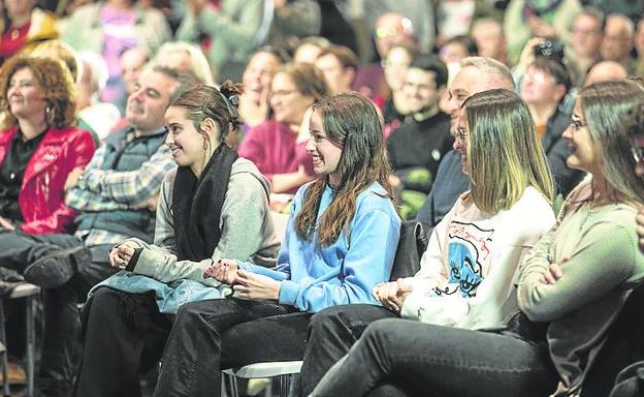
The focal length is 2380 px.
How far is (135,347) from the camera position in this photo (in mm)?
7097

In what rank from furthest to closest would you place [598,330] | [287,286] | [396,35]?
[396,35] → [287,286] → [598,330]

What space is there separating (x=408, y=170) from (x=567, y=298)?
15.2ft

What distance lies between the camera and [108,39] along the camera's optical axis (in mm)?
14410

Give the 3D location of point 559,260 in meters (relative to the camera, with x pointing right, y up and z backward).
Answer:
(0.54, -0.14, -5.39)

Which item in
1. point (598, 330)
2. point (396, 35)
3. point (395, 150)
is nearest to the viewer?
point (598, 330)

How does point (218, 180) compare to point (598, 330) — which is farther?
point (218, 180)

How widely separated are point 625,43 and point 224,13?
8.62ft

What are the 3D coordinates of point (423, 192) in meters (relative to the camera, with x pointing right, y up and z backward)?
(0.40, 0.02, -9.33)

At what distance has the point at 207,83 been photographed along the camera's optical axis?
10.1 metres

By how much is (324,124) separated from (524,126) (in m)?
0.80

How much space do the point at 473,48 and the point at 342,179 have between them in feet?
21.1

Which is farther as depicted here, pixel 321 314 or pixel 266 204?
pixel 266 204

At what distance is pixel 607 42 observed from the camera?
1302 centimetres

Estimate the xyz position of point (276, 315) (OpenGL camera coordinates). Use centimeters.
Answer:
(-13, -32, -656)

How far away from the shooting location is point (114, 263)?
6982 mm

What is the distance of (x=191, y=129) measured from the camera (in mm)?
7309

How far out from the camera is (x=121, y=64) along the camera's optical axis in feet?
44.9

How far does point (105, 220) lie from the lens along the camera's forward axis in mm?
8613

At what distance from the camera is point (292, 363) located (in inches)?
251

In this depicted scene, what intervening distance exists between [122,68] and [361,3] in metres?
2.26

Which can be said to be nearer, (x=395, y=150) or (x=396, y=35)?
(x=395, y=150)

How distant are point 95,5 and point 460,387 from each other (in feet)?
31.8
